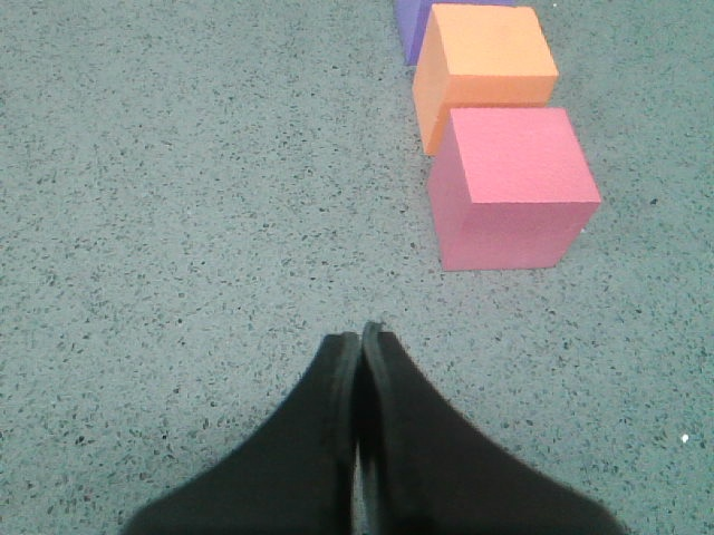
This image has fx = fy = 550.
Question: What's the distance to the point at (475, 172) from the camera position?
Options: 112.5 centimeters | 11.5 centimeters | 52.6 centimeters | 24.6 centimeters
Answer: 24.6 centimeters

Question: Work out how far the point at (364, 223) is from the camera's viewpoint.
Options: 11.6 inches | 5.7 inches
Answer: 11.6 inches

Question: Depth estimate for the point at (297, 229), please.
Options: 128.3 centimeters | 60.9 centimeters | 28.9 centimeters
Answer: 28.9 centimeters

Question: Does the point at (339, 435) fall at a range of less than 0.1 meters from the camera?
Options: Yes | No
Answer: Yes

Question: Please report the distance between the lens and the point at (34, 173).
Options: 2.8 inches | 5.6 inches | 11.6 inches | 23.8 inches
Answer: 11.6 inches

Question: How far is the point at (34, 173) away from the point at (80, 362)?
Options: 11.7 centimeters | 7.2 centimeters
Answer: 11.7 centimeters

